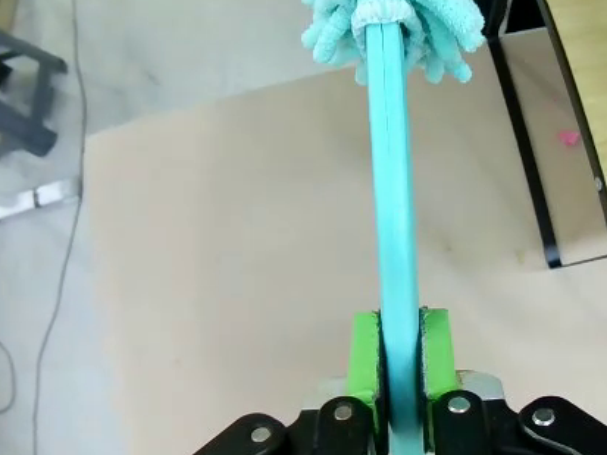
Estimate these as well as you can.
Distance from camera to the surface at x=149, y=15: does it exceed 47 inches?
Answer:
yes
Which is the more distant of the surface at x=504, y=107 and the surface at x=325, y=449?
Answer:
The surface at x=504, y=107 is the more distant one.
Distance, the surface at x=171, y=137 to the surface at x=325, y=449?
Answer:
It comes to 16.4 inches.
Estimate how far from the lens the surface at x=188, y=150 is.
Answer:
Roughly 18.5 inches from the viewpoint.
